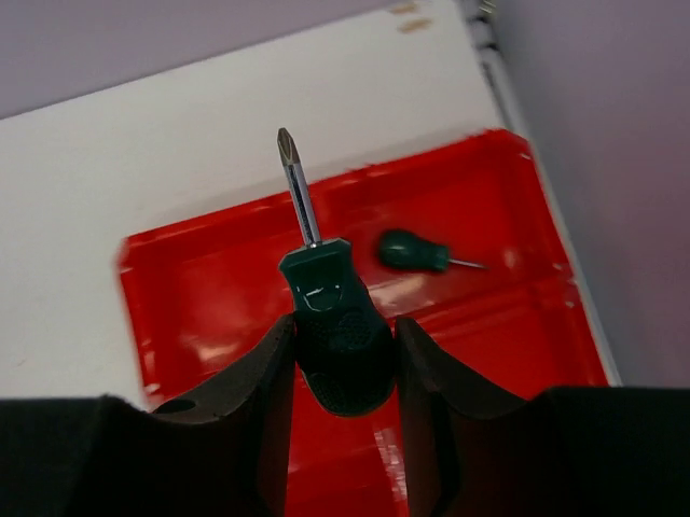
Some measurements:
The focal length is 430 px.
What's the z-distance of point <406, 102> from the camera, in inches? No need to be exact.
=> 15 in
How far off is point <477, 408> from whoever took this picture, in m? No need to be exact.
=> 0.07 m
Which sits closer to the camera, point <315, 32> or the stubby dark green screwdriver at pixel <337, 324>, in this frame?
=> the stubby dark green screwdriver at pixel <337, 324>
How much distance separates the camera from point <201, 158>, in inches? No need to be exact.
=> 15 in
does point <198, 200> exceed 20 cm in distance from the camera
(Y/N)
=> Y
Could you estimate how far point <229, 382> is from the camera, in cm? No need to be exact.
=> 9 cm
